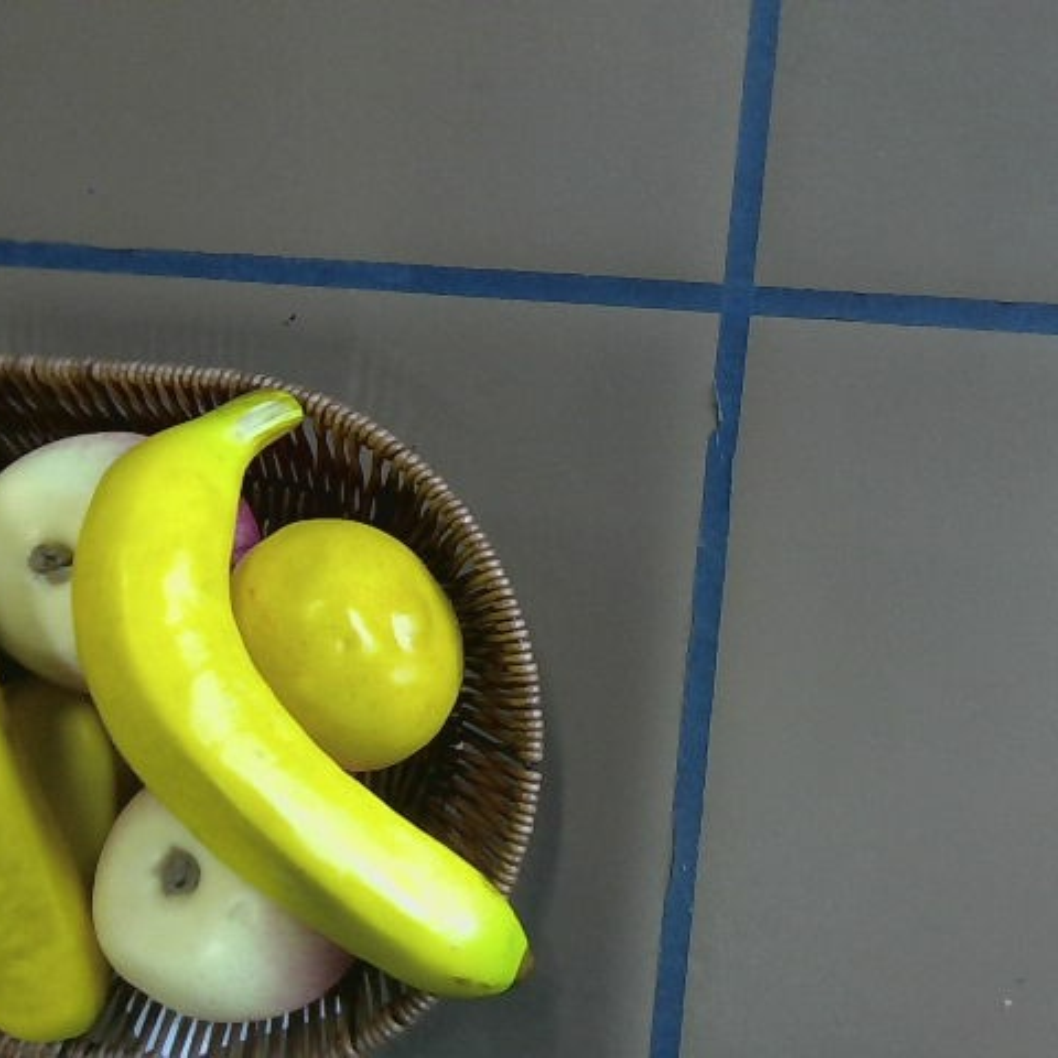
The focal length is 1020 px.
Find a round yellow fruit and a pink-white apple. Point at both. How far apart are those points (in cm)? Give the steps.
Round yellow fruit: at (349, 629), depth ≈ 28.2 cm
Pink-white apple: at (188, 931), depth ≈ 28.4 cm
Offset in the image plane ≈ 9.6 cm
Depth offset = 28.4 - 28.2 = 0.2 cm
Total distance = sqrt(offset in the image plane^2 + depth offset^2) = sqrt(9.6^2 + 0.2^2) = 9.6 cm
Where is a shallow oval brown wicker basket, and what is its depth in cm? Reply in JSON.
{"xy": [468, 787], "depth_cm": 33.8}
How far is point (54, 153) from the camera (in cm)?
37.6
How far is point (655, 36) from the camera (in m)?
0.349
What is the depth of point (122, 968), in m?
0.290
